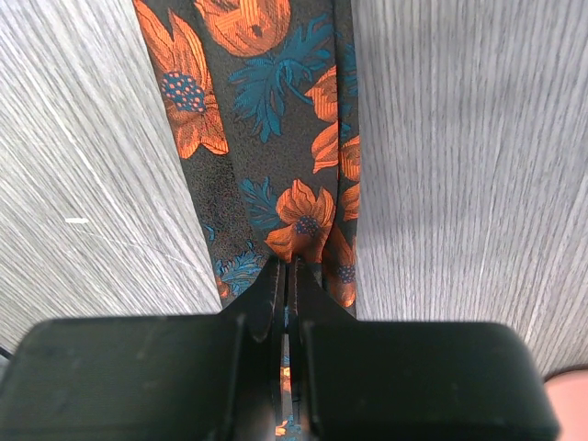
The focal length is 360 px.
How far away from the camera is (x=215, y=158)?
0.12 m

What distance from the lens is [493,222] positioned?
141 mm

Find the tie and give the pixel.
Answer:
(266, 92)

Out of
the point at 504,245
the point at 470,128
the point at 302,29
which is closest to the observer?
the point at 302,29

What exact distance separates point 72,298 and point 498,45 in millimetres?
199

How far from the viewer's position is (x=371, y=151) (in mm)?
120

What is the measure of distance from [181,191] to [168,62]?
4.7 centimetres

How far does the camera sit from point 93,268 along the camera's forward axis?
158 millimetres

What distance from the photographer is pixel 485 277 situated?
162 mm

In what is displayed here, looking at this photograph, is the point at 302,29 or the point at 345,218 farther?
the point at 345,218

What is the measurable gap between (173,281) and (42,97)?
0.289ft

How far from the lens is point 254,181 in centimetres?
11.3

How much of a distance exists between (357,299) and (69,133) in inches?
5.32

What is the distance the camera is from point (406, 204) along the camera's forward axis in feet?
0.44

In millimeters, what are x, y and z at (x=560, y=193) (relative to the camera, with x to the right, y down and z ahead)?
(98, -10, 132)

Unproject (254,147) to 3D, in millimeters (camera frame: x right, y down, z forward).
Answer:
(-12, -21, 106)

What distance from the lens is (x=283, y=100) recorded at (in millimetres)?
98

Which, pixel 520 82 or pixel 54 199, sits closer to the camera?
pixel 520 82
